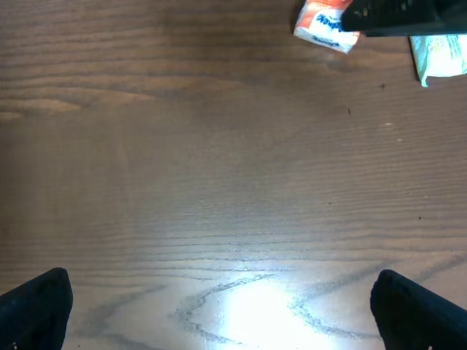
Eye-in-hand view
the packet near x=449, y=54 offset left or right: 20cm right.
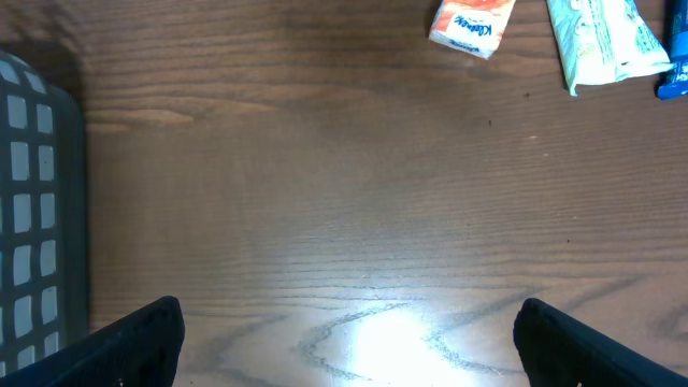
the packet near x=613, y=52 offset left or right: 21cm right.
